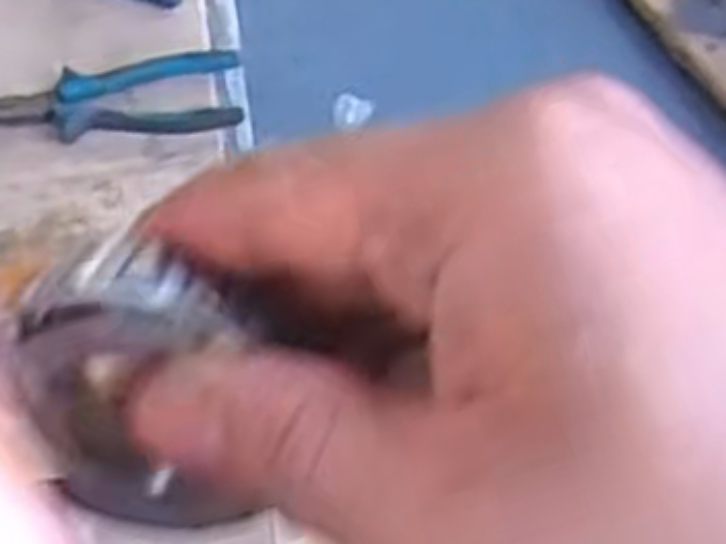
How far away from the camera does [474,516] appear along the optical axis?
19.0 centimetres

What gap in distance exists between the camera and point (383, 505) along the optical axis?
19.7cm

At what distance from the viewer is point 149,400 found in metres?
0.224

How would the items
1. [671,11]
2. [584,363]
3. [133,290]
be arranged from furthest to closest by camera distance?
[671,11] > [133,290] > [584,363]

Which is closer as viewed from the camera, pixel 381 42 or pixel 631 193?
pixel 631 193

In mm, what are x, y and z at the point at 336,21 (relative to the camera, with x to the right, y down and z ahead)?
(-17, -157, 928)

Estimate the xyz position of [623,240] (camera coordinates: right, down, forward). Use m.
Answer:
(0.033, -0.004, 0.187)

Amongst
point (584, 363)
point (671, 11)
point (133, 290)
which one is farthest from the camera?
point (671, 11)

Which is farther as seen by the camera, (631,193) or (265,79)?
(265,79)

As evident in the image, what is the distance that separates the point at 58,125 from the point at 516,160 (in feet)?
2.339

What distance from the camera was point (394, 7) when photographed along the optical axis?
3.045ft

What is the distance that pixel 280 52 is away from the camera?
0.918 meters

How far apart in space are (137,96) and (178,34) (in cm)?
5.2

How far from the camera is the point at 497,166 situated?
19.2cm

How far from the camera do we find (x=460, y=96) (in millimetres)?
911

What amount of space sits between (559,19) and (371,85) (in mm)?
124

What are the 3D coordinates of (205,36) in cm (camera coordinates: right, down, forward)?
(-9.6, -14.5, 90.9)

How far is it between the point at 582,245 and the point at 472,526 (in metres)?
0.038

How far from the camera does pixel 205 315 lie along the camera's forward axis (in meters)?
0.226

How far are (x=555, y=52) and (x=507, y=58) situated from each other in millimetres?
30

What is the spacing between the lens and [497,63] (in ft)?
2.977

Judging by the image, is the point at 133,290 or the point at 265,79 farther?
the point at 265,79

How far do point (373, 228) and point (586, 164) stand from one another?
3.2 centimetres
